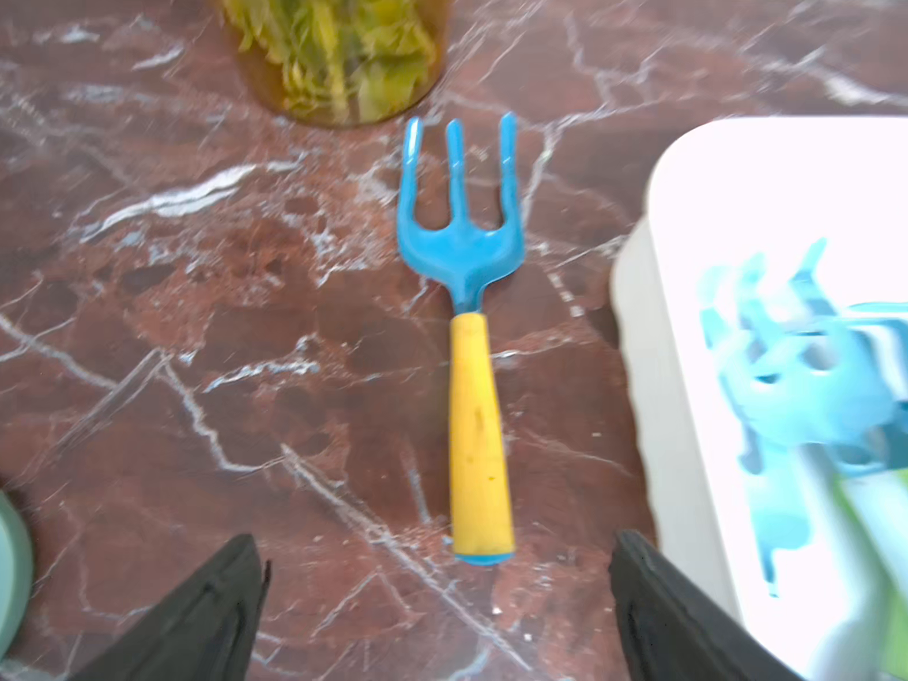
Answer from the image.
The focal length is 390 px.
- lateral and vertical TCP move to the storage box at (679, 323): 84 millimeters right, 31 millimeters up
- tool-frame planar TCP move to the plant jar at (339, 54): 55 millimeters left, 121 millimeters up
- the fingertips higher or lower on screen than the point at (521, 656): higher
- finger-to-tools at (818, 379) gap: 211 millimeters
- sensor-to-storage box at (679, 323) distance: 132 millimeters
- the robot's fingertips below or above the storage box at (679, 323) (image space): below
